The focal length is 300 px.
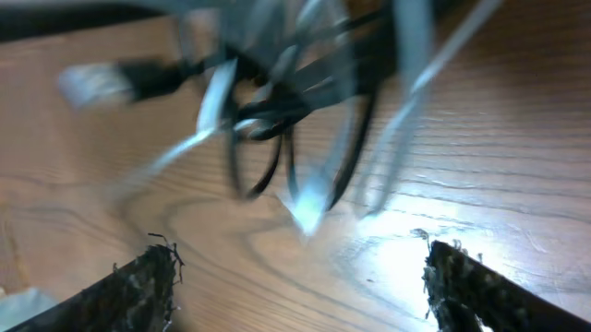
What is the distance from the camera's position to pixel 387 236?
195mm

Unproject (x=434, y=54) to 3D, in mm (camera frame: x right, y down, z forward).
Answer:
(75, -58, 158)

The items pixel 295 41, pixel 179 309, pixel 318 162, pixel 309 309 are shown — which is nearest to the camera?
pixel 295 41

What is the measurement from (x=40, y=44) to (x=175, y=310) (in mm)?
392

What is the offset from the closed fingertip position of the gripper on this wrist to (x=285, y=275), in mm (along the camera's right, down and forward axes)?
(-5, 58, 155)

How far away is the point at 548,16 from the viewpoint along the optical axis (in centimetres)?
13.2

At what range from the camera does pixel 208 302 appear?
0.319 meters

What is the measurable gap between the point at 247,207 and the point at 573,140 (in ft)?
0.695

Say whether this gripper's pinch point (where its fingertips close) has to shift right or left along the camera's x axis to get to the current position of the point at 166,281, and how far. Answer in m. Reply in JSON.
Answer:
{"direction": "left", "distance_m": 0.038}

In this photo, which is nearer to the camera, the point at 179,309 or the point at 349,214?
the point at 349,214

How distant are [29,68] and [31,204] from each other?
0.873 feet

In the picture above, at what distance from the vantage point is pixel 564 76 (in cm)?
13.3

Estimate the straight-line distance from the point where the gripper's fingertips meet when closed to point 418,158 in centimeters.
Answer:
11.5

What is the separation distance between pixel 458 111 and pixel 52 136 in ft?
1.728

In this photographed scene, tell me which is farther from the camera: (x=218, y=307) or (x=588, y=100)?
(x=218, y=307)

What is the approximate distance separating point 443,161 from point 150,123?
0.271 m

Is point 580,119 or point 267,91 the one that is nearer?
point 580,119

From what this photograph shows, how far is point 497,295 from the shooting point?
7.0 cm

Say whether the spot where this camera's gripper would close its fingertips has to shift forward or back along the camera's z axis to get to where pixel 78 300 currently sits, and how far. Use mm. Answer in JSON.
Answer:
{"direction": "back", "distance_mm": 36}

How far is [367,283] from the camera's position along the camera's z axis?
210 mm

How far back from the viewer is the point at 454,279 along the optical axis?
0.086 m

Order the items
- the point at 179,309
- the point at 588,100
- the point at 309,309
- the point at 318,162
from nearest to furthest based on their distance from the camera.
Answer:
the point at 588,100 → the point at 318,162 → the point at 309,309 → the point at 179,309

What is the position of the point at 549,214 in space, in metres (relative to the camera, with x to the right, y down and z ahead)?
(0.127, 0.025, 0.147)

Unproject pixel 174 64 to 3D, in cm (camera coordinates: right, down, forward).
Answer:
(-10.5, -8.9, 26.5)

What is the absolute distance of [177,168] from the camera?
0.971ft

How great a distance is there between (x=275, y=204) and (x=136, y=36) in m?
0.213

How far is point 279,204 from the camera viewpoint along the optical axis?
9.33 inches
